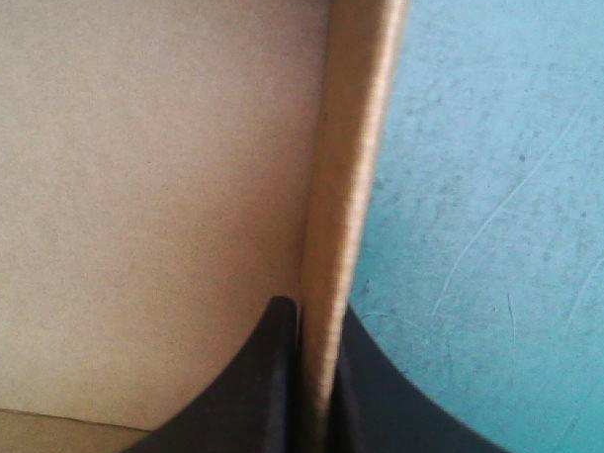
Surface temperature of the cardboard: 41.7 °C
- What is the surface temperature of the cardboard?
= 41.7 °C
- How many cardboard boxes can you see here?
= Just one.
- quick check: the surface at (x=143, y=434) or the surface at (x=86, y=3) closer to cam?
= surface at (x=86, y=3)
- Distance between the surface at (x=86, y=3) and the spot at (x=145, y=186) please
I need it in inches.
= 2.4
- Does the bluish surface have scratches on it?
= Yes, it does.
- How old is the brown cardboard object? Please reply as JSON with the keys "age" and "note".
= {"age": null, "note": "The photo can't show how old the cardboard is."}
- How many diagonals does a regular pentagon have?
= A regular pentagon has five diagonals.
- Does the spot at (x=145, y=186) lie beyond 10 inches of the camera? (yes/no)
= no
